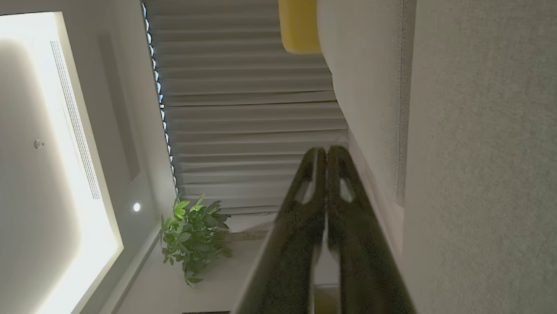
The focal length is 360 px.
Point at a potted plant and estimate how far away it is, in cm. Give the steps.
Pixel: (193, 235)
Edge pixels: (191, 203), (199, 281)
Span in the image = sqrt((199 - 191)^2 + (281 - 203)^2) = 78 px
Physical span ≈ 74.5 cm
Depth = focal length * physical span / span in the image = 360 * 74.5 / 78 = 343.8 cm
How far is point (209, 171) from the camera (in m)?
4.104
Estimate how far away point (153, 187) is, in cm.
409.5
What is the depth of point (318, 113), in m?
3.908
